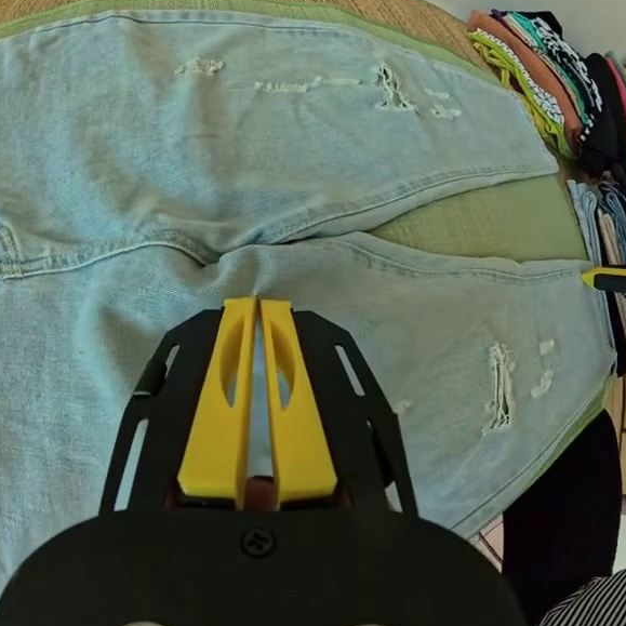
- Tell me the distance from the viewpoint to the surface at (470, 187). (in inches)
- 12.3 inches.
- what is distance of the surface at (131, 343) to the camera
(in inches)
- 5.7 inches.
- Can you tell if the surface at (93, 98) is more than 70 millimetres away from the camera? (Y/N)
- Y.
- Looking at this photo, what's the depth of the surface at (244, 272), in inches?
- 6.8 inches.
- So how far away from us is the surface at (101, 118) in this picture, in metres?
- 0.162 metres.
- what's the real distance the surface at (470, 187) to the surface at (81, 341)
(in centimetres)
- 39.1 centimetres.
